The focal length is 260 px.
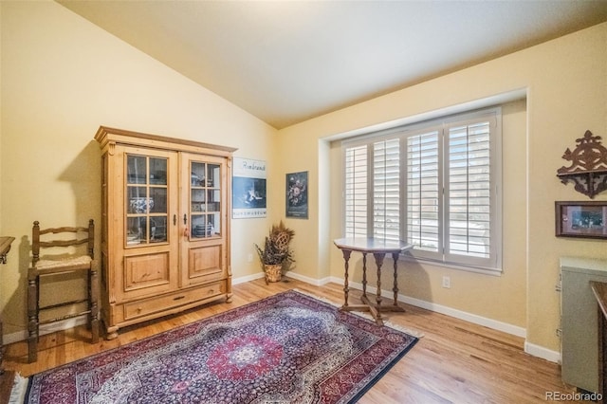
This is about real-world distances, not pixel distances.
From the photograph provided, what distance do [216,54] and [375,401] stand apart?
3416 mm

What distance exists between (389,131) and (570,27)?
170 cm

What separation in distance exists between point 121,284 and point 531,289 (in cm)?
356

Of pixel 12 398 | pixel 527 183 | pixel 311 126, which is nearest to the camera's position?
pixel 12 398

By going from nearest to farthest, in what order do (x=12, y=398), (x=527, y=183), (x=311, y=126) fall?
(x=12, y=398), (x=527, y=183), (x=311, y=126)

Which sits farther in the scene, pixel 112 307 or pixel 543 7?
pixel 112 307

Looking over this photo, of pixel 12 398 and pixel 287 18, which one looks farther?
pixel 287 18

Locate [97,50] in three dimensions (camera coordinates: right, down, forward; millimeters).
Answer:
(-2159, -1583, 2707)

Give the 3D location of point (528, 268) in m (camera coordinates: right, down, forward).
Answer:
(1.84, 0.55, 2.11)

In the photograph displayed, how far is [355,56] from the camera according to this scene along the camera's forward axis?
252 cm

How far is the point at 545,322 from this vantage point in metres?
2.03

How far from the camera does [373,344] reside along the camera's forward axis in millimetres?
2205

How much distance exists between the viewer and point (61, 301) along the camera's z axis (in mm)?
2533

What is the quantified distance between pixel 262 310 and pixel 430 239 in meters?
2.07

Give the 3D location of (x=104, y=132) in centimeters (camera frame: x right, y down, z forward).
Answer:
(-179, -63, 233)

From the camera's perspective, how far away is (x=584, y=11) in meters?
1.78

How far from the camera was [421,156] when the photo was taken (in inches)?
118

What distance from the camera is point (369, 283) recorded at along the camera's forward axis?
354 centimetres

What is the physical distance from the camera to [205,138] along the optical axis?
11.7 feet

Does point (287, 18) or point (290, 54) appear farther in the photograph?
point (290, 54)

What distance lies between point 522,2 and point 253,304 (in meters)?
3.58

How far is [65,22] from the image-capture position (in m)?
2.54

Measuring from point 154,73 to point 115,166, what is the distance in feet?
4.65
